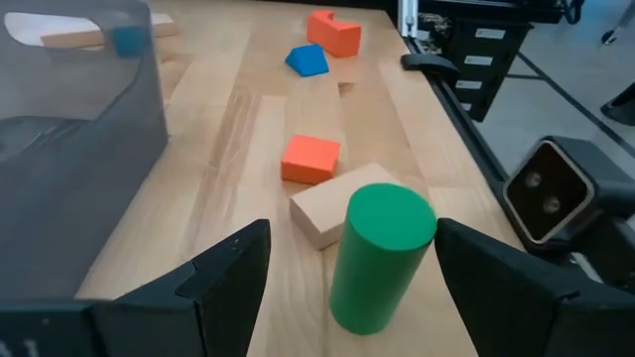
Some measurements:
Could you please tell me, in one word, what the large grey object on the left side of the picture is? Bin
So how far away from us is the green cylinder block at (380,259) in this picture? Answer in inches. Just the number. 3.9
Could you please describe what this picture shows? A robot gripper is positioned around an upright item on a wooden table, with a few colourful blocks and a grey bin nearby.
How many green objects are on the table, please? Just one
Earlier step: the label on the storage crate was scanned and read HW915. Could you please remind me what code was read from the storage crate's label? HW915
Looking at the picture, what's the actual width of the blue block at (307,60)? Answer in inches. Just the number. 1.4
